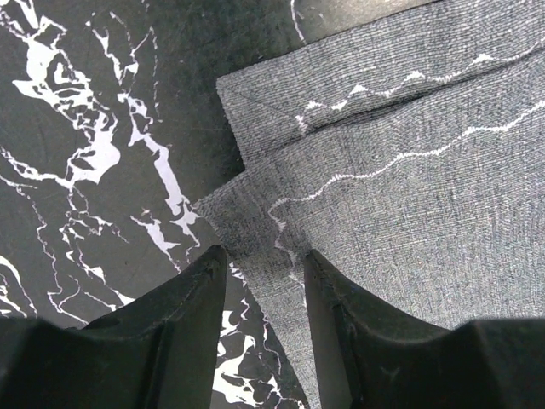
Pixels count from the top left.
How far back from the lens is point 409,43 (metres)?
0.114

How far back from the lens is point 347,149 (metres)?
0.127

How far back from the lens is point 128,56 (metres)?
0.119

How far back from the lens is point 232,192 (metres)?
0.132

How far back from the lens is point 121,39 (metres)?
0.117

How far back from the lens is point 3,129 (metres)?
0.132

